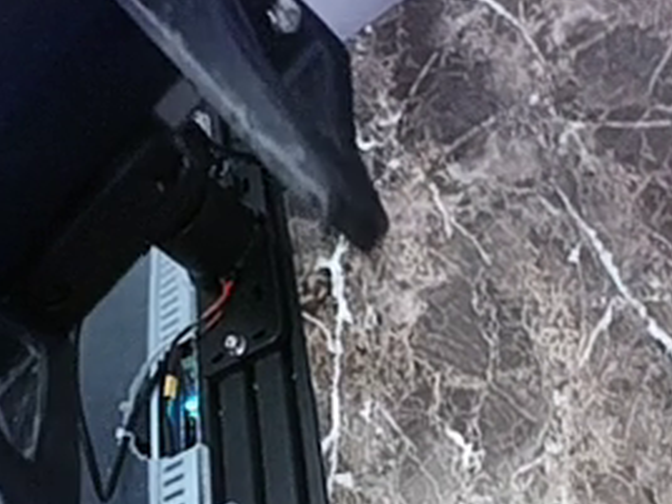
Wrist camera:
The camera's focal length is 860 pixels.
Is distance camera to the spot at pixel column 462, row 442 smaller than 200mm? Nope
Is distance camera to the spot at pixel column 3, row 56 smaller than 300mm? Yep
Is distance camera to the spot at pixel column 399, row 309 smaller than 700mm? Yep
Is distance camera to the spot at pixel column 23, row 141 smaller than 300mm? Yep
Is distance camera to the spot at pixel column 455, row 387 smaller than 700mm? Yep
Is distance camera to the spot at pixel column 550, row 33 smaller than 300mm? Nope
